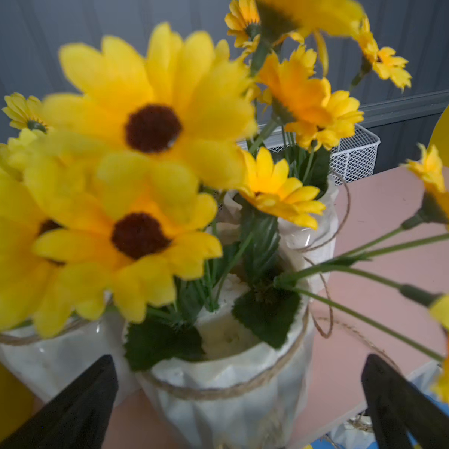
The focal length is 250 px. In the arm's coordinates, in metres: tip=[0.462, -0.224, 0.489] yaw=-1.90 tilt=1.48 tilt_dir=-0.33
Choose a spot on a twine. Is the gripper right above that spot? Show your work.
Twine: at (186, 393)
Spot straight below the gripper: (238, 366)
Error right in the image ~ -0.018 m
Error up in the image ~ -0.009 m
Image right, in the arm's axes = (cos(yaw), sin(yaw)) = (cos(-1.90), sin(-1.90)) = (-0.323, -0.946)
Image up, in the arm's axes = (-sin(yaw), cos(yaw)) = (0.946, -0.323)
Move = error right * image right + error up * image up = -0.018 * (-0.323, -0.946) + (-0.009) * (0.946, -0.323) = (-0.003, 0.020) m
New position = tip + move = (0.462, -0.224) + (-0.003, 0.020) = (0.459, -0.204) m
Length of the move = sqrt((-0.003)**2 + 0.020**2) = 0.02022 m
Lined up (within 0.02 m)? 0.02022 >= 0.02, so no
